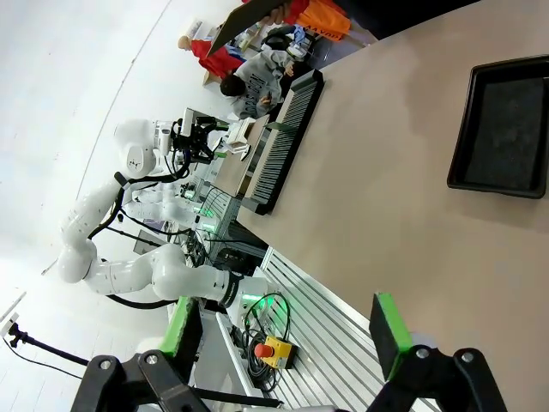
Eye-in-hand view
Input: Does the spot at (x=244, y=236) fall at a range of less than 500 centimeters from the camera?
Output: yes
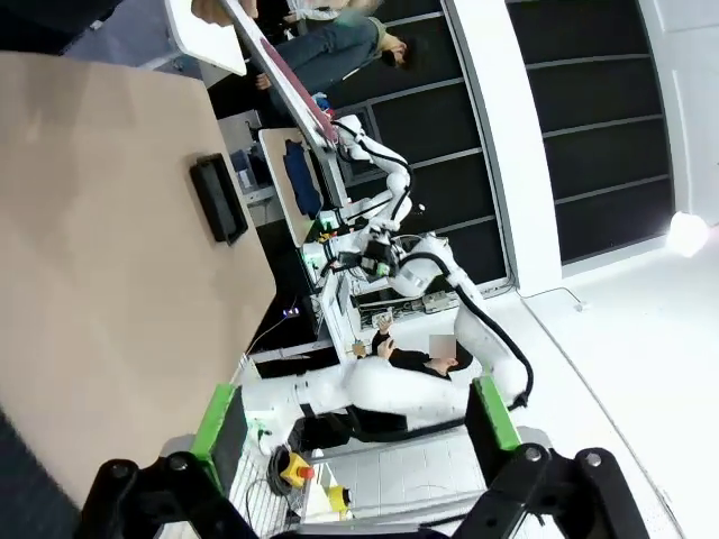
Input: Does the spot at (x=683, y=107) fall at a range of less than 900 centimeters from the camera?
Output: yes
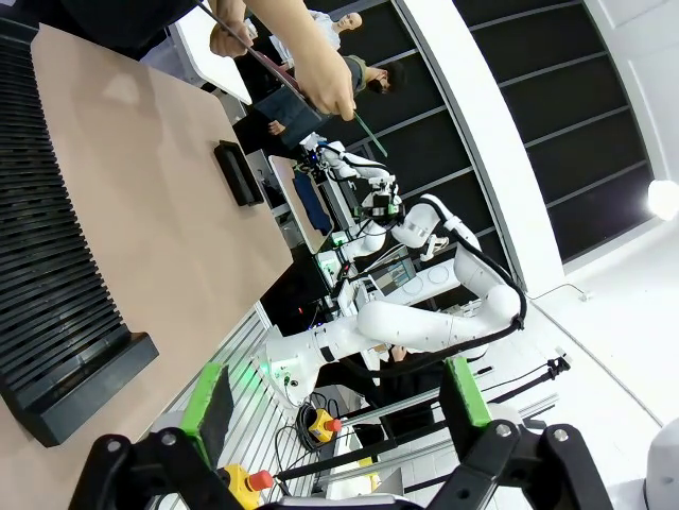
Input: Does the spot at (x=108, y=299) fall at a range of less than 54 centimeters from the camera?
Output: yes
